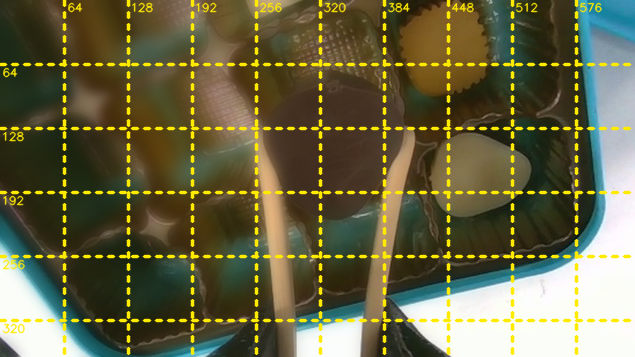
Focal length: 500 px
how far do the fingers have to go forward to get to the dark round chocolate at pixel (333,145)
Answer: 8 mm
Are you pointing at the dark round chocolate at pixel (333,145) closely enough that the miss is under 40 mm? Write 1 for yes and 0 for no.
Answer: 0
